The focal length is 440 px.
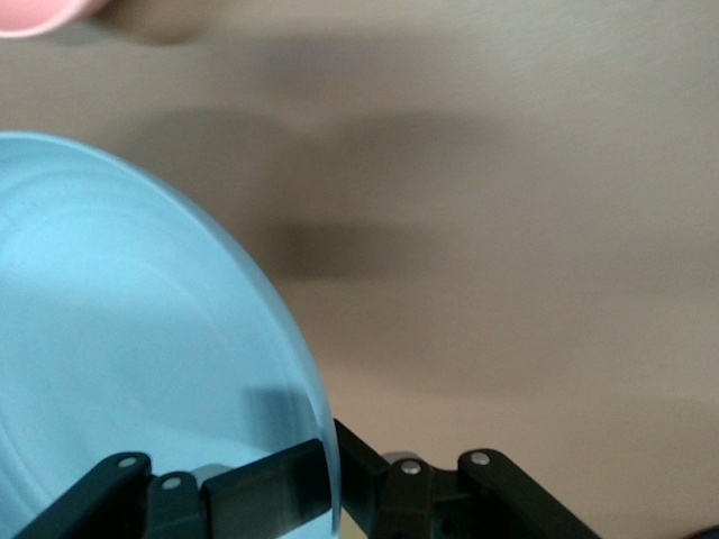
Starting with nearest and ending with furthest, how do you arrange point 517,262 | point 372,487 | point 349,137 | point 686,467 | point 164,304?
point 372,487 → point 164,304 → point 349,137 → point 517,262 → point 686,467

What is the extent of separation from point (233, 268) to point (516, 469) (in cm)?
9.4

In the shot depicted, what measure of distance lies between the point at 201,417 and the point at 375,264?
158 mm

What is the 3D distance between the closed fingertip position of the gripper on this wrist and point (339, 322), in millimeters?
157

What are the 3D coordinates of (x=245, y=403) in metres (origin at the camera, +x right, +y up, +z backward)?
(-0.042, -0.048, -0.156)

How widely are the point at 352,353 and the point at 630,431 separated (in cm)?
22.5

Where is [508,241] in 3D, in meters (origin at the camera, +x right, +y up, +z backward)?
(0.092, 0.018, -0.273)

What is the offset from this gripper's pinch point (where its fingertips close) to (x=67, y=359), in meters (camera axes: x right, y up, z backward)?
(-0.106, 0.025, -0.006)

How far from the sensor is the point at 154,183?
121 millimetres

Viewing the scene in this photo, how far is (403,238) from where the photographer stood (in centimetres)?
28.2

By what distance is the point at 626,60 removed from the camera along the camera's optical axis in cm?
22.0

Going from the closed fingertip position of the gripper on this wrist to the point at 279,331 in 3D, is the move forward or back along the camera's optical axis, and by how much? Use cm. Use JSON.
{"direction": "back", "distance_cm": 3.5}

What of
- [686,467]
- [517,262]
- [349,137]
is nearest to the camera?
[349,137]

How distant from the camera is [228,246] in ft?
0.415

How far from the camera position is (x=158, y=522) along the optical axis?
9.4cm

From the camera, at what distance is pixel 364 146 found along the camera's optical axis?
0.258 meters

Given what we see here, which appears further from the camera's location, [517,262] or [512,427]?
[512,427]

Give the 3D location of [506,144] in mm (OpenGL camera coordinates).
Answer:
(82, 72, -247)

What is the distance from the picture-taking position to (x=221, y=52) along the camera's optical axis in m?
0.244

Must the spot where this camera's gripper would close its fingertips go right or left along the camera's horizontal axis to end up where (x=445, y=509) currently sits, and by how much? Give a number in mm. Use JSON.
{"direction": "right", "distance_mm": 30}

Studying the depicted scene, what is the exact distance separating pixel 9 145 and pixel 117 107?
15.2cm

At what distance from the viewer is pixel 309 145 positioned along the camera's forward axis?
26.2 centimetres

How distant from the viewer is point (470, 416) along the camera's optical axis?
34.7cm

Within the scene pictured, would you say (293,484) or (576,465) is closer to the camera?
(293,484)

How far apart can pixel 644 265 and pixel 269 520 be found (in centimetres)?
27.2

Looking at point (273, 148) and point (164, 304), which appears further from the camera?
point (273, 148)

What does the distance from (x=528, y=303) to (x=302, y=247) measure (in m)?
0.157
